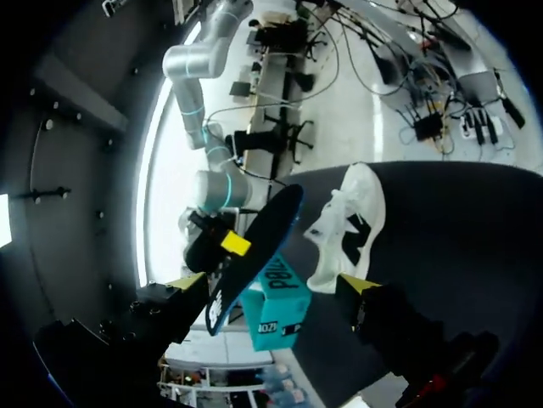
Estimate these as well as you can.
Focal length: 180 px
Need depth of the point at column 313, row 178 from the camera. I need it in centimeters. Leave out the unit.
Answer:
63
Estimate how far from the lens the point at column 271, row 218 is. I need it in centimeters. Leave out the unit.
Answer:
23
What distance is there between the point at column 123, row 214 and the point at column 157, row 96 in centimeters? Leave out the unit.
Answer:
223
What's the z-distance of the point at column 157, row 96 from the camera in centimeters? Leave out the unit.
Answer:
223
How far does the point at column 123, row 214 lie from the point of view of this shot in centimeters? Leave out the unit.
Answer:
247
